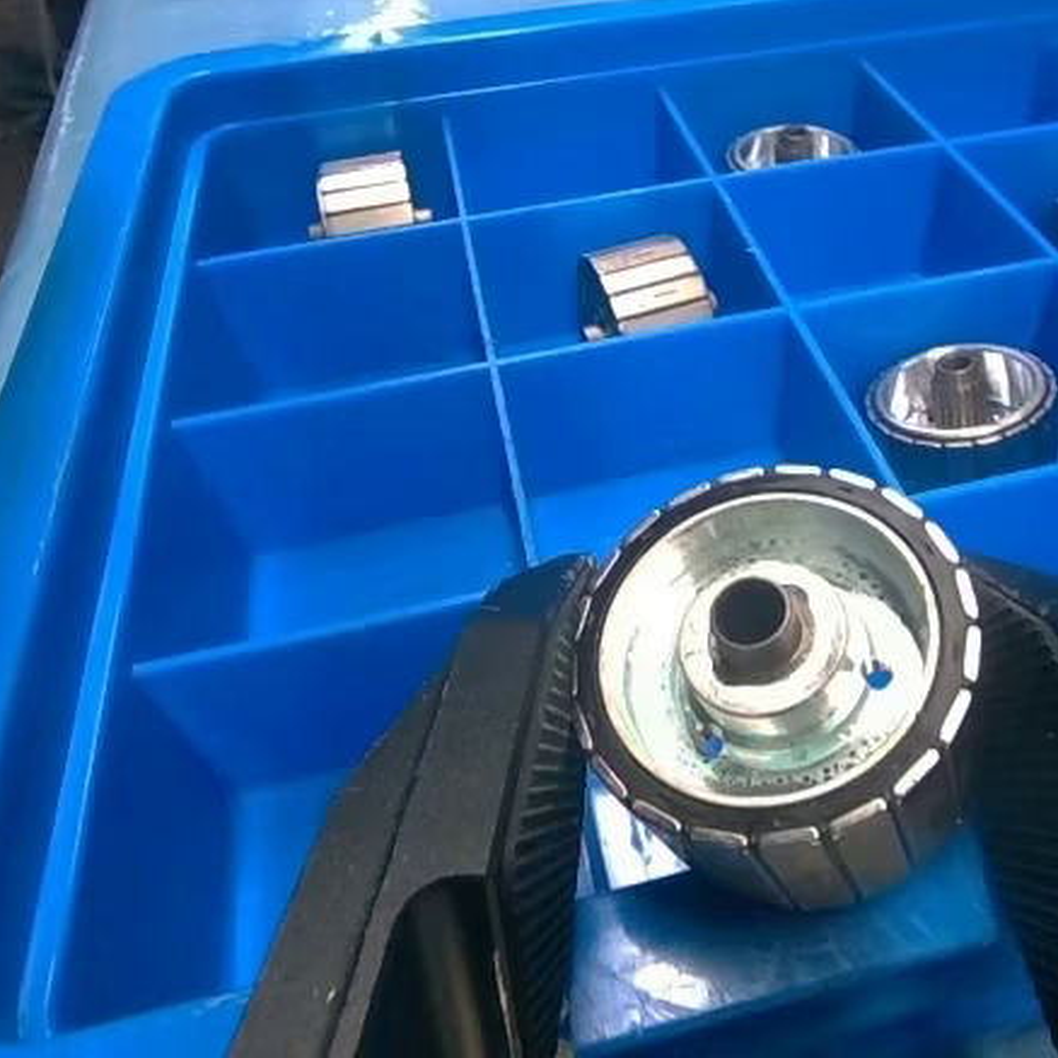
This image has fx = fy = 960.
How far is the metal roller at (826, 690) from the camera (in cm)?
8.2
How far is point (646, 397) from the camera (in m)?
0.179
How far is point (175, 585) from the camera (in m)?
0.139
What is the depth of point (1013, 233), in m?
0.192
